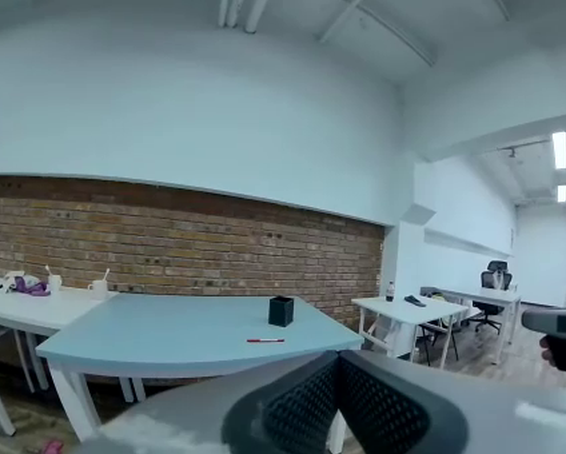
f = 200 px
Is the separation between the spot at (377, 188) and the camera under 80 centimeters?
no
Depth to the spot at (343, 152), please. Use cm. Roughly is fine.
roughly 147 centimeters
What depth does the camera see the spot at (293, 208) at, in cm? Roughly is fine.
roughly 145 centimeters
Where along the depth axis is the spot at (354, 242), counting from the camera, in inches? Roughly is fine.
roughly 63 inches
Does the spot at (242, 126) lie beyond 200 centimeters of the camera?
no
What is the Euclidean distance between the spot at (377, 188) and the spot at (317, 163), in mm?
roughly 585 millimeters
